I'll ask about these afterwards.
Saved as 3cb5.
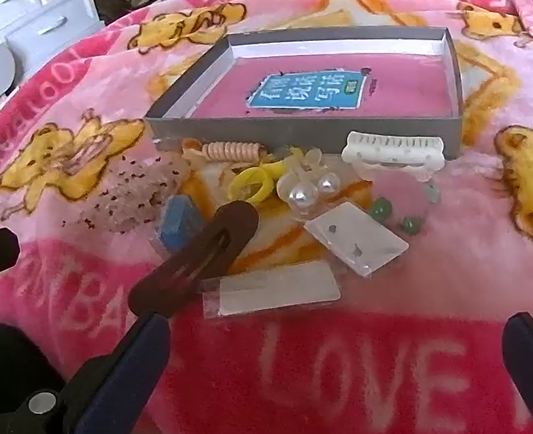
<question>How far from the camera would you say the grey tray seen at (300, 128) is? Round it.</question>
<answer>34 centimeters</answer>
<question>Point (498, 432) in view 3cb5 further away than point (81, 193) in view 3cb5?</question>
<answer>no</answer>
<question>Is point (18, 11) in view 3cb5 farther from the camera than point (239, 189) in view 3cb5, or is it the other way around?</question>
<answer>point (18, 11) in view 3cb5</answer>
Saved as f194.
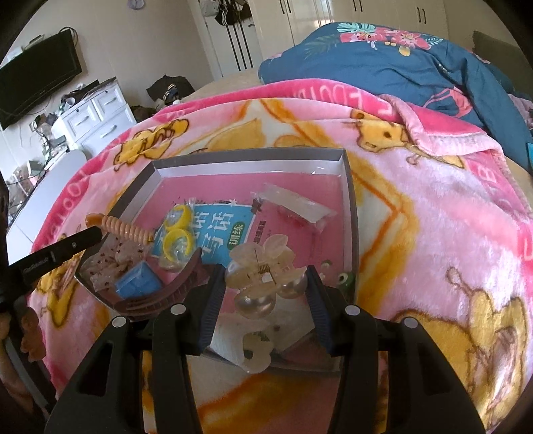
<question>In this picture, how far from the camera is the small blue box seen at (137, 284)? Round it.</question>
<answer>16 centimeters</answer>
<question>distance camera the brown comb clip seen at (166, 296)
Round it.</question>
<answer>16 centimeters</answer>
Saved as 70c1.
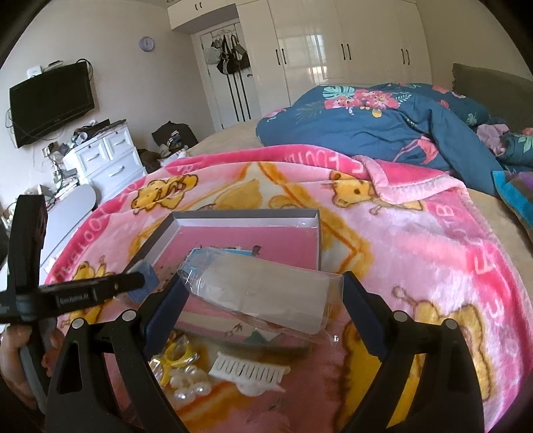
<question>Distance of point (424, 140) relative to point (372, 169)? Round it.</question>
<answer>24 centimeters</answer>
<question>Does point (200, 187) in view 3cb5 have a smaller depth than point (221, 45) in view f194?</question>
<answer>yes</answer>
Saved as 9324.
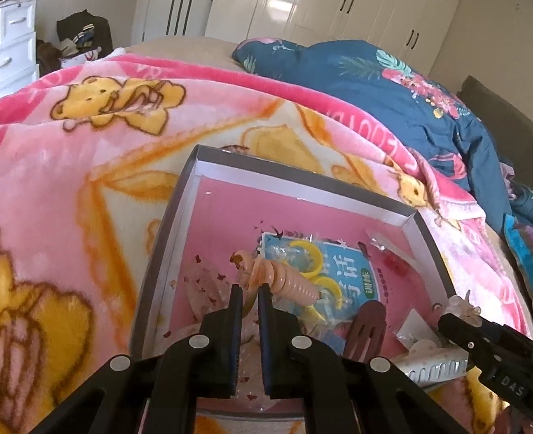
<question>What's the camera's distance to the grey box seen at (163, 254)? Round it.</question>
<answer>17 centimeters</answer>
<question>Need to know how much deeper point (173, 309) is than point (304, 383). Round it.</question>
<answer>10 centimeters</answer>
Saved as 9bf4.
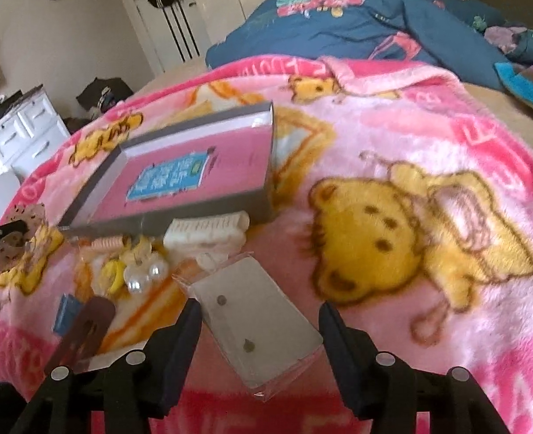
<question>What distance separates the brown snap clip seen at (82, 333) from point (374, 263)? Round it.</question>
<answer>26 centimeters</answer>
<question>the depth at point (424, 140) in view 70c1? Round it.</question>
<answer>41 centimeters</answer>
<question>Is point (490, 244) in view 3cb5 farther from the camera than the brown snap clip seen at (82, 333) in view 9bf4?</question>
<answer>yes</answer>
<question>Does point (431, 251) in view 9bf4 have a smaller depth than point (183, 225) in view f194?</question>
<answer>yes</answer>
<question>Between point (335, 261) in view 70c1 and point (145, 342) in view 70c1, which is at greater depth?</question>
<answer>point (335, 261) in view 70c1</answer>
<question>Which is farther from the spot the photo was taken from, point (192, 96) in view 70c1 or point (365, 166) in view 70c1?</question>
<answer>point (192, 96) in view 70c1</answer>
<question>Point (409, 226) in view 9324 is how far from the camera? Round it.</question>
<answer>32 centimeters</answer>
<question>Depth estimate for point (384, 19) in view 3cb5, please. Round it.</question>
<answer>56 centimeters</answer>
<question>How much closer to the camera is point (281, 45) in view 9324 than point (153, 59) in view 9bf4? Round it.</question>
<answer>216 centimeters</answer>
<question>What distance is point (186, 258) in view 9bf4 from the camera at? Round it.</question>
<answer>25 centimeters</answer>
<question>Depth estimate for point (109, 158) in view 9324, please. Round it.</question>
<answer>24 centimeters</answer>
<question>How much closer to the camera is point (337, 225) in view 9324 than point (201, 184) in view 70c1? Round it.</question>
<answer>30 centimeters</answer>
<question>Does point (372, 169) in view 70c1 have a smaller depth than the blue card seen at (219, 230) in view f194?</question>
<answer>no</answer>
